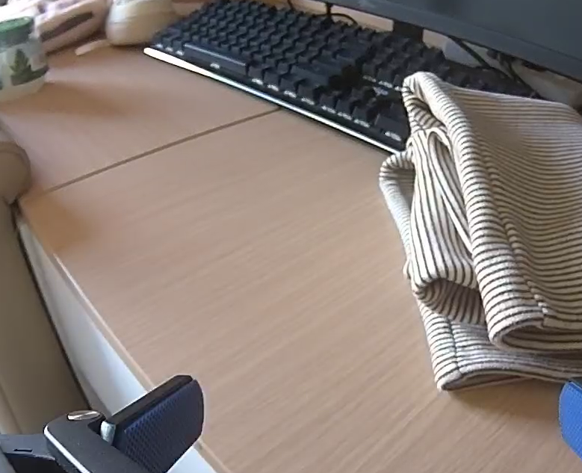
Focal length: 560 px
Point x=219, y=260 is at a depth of 34 centimetres.
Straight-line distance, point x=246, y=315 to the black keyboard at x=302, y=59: 31 centimetres.
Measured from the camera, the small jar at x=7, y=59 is 53 centimetres away.
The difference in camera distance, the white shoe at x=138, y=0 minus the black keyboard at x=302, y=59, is 14 centimetres.
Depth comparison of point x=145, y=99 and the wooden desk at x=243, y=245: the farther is point x=145, y=99.
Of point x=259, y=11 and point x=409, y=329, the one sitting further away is point x=259, y=11.
